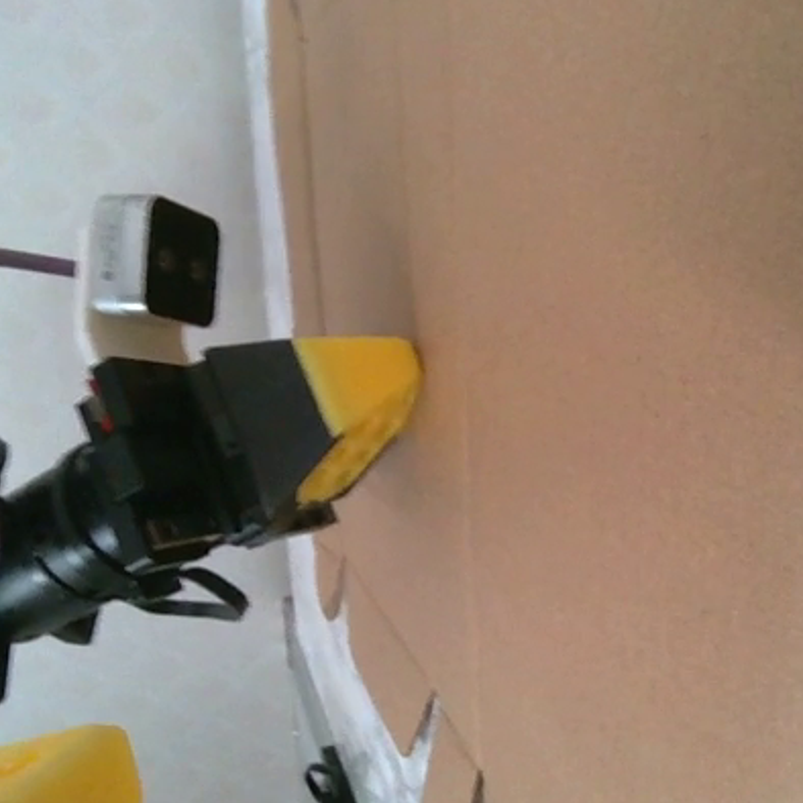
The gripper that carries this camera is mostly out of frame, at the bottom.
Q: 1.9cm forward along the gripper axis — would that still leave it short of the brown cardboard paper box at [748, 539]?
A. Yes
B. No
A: A
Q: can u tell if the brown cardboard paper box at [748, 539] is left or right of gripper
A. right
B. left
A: A
